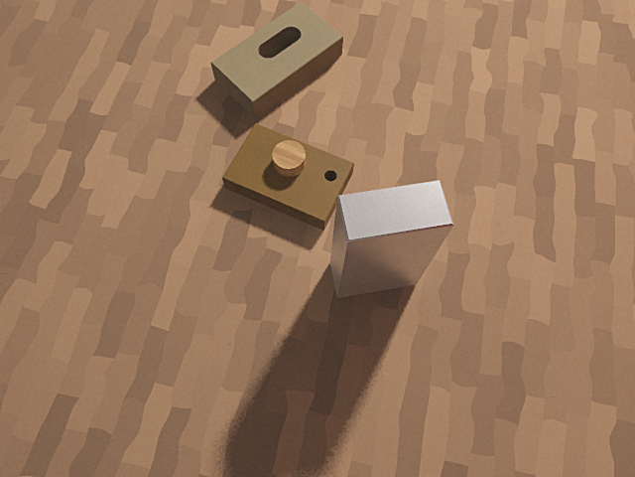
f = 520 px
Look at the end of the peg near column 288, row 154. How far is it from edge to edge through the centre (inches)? 0.8
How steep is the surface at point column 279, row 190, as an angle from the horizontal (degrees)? 0
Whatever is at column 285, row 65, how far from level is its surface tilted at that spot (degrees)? 0
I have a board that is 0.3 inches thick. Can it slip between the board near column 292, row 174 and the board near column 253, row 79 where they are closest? yes
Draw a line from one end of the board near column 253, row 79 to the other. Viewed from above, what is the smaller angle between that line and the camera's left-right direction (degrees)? 43
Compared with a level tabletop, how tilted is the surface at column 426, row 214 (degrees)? 0
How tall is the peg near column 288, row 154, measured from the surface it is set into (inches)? 0.4
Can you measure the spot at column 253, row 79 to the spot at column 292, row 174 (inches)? 3.0
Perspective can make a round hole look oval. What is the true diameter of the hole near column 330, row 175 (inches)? 0.3
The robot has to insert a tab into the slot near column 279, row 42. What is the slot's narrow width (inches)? 0.6
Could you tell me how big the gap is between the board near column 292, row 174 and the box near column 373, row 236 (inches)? 0.8
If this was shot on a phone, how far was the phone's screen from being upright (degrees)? 67
